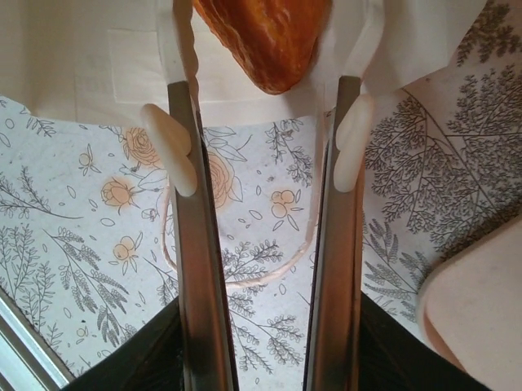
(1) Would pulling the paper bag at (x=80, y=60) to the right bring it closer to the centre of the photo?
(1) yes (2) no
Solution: (1)
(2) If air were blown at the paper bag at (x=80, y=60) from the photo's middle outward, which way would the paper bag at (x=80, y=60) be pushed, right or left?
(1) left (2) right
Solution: (1)
